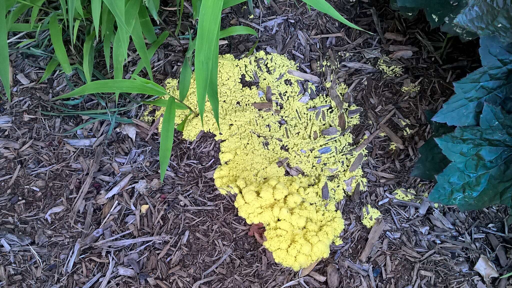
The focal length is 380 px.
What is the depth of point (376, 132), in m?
0.583
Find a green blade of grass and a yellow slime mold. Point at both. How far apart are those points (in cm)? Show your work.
Green blade of grass: pixel (116, 88), depth ≈ 46.4 cm
Yellow slime mold: pixel (283, 145), depth ≈ 57.3 cm
Gap in the image plane ≈ 22.1 cm
Depth gap = 57.3 - 46.4 = 10.9 cm
Total distance = √(gap in the image plane² + depth gap²) = √(22.1² + 10.9²) = 24.6 cm
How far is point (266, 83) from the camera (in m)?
0.592
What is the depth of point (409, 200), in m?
0.570
